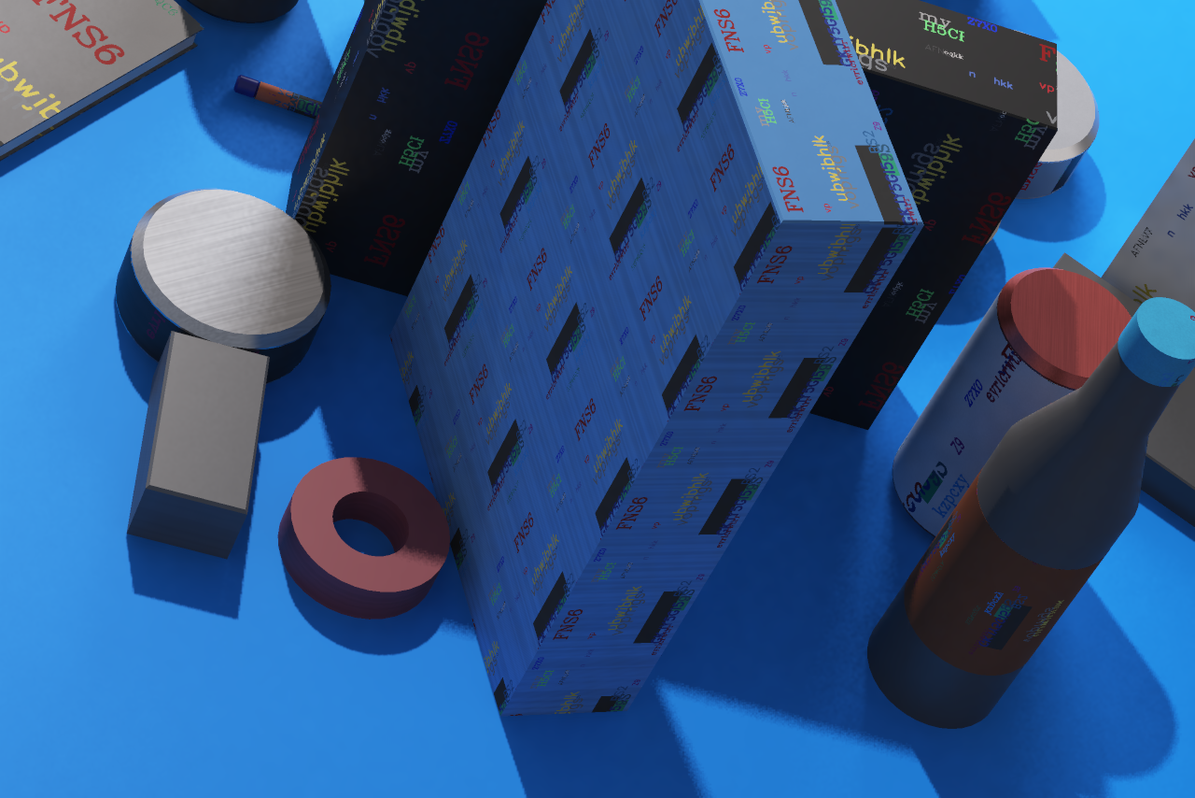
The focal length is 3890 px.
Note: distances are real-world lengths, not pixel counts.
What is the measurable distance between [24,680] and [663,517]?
9.90 inches

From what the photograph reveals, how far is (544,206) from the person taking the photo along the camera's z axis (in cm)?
150.2

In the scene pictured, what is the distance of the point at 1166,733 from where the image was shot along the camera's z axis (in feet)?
5.445

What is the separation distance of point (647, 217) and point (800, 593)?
0.274 m

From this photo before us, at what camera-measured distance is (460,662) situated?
5.103ft

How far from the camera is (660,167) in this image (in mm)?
1409

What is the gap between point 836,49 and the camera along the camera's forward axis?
1387 millimetres

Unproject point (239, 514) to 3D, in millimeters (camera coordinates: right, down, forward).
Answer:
(-140, 45, 1524)

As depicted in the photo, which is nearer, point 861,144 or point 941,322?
point 861,144

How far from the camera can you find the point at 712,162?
137.0 cm

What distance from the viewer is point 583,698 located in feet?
5.085

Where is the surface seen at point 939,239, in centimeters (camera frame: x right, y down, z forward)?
(14.2, -6.6, 161.7)

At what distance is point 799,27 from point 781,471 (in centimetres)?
33.4

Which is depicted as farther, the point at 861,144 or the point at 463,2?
the point at 463,2

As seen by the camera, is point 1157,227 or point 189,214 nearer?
point 189,214

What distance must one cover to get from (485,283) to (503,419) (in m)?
0.057

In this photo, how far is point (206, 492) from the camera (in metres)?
1.522
